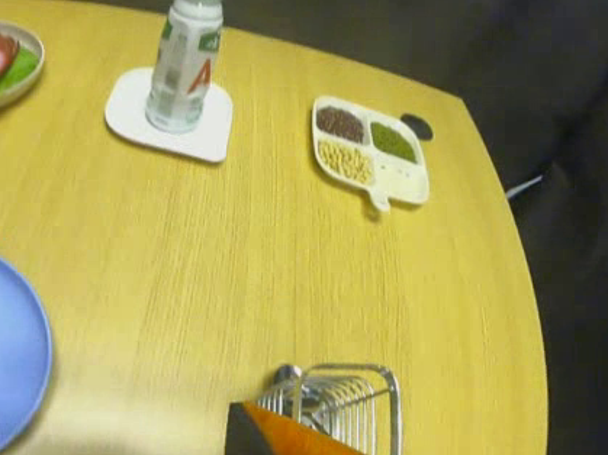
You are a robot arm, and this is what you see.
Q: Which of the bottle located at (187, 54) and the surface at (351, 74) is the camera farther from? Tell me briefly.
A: The surface at (351, 74) is farther.
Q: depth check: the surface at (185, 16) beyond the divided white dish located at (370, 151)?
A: Nope
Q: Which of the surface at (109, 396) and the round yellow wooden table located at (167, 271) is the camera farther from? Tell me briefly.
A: The round yellow wooden table located at (167, 271), I'd say.
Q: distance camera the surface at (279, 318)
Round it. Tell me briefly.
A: I'd say 41 cm.
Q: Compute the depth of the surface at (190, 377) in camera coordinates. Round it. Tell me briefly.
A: Its depth is about 35 cm.
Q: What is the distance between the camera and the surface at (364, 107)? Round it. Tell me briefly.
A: Close to 67 cm.
